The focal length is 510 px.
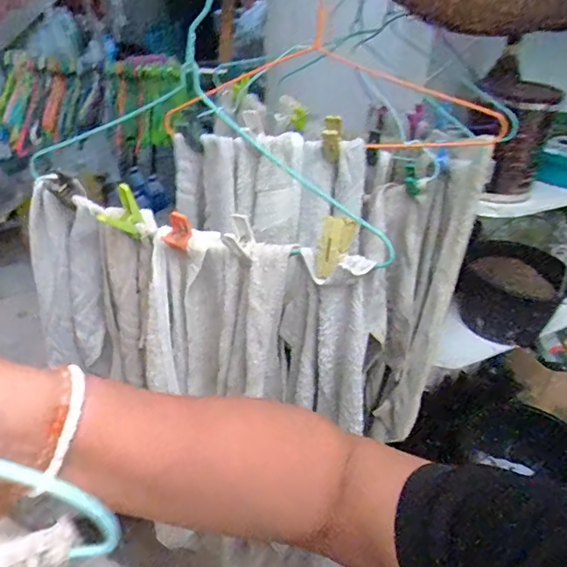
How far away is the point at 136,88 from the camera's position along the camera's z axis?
1.63 m

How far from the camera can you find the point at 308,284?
20.75 inches

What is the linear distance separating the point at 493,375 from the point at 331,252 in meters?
1.53

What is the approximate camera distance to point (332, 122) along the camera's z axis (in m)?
0.61

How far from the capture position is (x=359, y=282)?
0.50 meters

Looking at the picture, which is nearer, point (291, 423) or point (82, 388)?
point (82, 388)

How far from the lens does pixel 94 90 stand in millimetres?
1550

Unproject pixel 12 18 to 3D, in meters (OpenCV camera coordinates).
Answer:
(-0.837, -0.818, 1.576)

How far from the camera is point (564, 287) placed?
119.3cm

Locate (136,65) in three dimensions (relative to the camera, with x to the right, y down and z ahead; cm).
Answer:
(-47.0, -69.5, 162.4)

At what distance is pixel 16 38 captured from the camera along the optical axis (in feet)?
5.21

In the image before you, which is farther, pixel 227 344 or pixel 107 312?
pixel 107 312

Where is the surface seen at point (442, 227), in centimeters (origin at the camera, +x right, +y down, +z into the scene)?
(25.5, -8.9, 81.9)

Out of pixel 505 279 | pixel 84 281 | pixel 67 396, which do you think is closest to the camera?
pixel 67 396

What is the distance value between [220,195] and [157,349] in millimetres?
227

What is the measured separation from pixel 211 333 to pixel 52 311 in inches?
9.19

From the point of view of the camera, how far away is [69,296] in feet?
2.17

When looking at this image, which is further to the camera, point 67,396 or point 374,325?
point 374,325

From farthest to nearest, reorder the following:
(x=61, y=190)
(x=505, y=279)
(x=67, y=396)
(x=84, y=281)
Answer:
(x=505, y=279)
(x=84, y=281)
(x=61, y=190)
(x=67, y=396)

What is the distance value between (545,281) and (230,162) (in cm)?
98.4

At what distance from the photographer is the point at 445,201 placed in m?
0.79

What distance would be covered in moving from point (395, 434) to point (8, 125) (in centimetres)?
134.3

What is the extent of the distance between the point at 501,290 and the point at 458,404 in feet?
1.48
